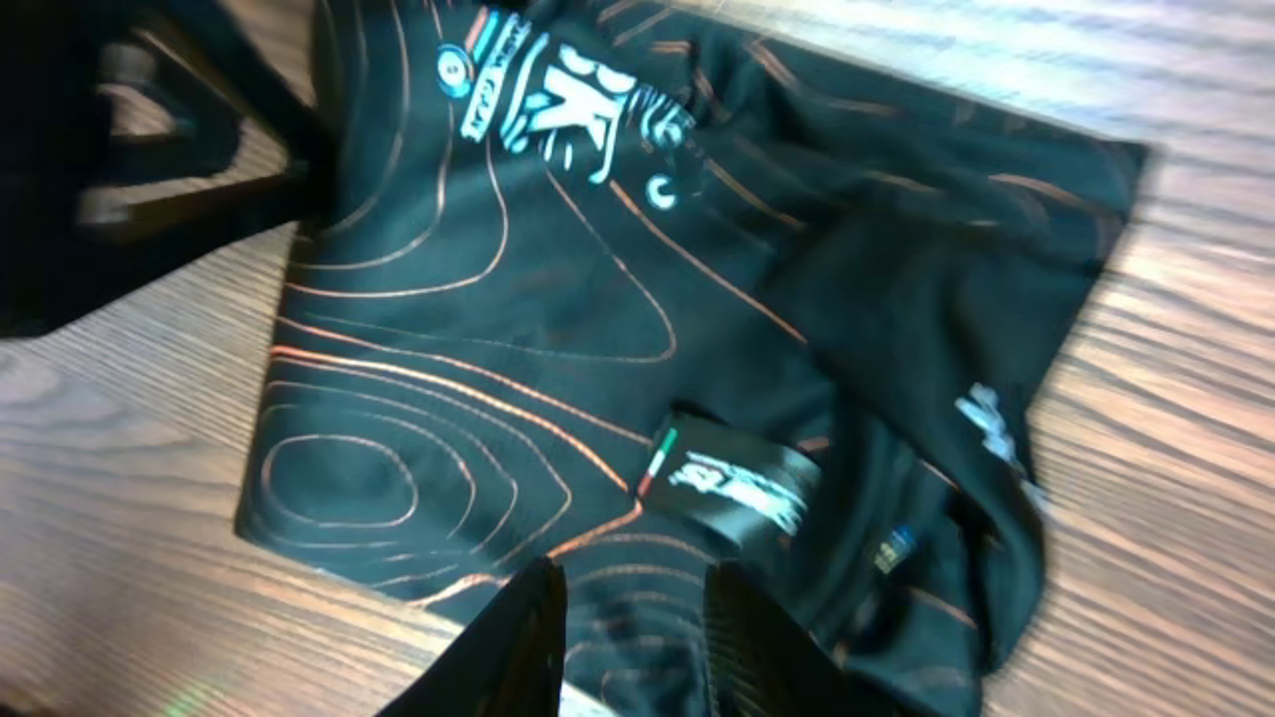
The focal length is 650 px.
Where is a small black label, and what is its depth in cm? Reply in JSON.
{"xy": [732, 480], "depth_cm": 17.8}
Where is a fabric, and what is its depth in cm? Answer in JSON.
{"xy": [680, 218], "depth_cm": 16.9}
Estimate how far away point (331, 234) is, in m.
0.19
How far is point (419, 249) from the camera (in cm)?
18.3
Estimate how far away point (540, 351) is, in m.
0.19
